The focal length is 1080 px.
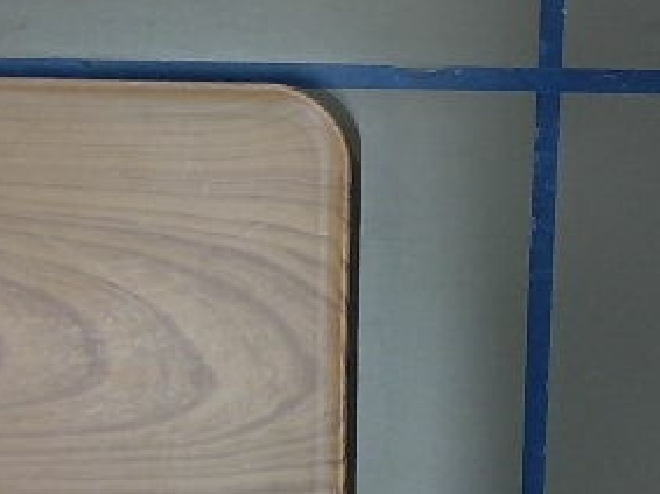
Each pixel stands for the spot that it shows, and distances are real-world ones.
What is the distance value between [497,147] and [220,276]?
0.426ft

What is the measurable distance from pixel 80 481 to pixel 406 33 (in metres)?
0.243

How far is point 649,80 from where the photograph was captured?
436 mm

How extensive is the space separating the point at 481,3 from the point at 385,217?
98 millimetres

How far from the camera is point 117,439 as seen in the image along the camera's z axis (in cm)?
48.8

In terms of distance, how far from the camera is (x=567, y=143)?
445mm

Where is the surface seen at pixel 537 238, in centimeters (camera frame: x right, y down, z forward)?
(8.8, -0.3, 45.5)

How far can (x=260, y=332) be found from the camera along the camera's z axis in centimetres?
47.2

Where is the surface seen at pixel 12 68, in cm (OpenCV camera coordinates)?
(-13.2, -7.5, 45.7)

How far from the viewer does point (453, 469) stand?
481 mm

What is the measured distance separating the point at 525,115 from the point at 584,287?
0.078 m

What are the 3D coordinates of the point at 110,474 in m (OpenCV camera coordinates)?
(-0.095, 0.099, 0.492)

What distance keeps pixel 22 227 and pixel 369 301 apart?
151 millimetres

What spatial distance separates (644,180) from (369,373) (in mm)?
144

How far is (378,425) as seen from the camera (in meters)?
0.479

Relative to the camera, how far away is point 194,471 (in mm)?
488

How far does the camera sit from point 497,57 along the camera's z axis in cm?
43.9

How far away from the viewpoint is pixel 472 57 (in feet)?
1.444
